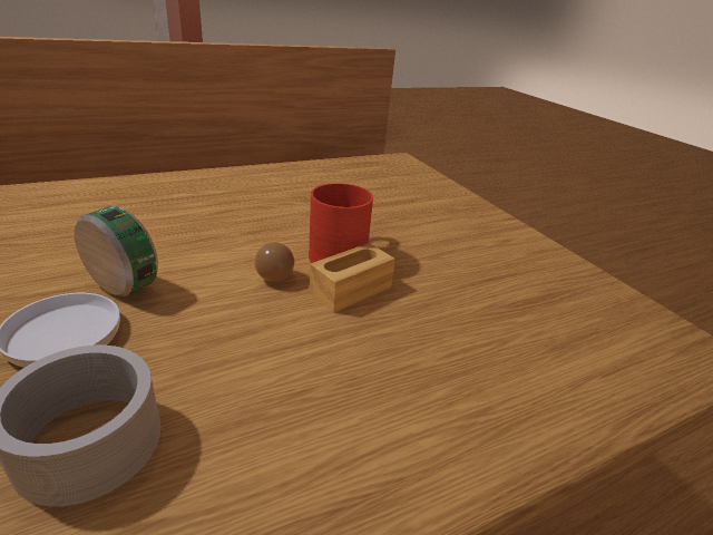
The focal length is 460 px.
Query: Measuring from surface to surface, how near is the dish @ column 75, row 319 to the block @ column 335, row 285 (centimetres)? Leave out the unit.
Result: 18.0
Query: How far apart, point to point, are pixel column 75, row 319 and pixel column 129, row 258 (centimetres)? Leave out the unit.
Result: 7.5
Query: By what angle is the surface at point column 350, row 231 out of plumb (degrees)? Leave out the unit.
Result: 0
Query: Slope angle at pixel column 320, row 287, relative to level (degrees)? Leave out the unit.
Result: 90
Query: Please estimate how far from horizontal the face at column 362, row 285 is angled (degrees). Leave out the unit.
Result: 90
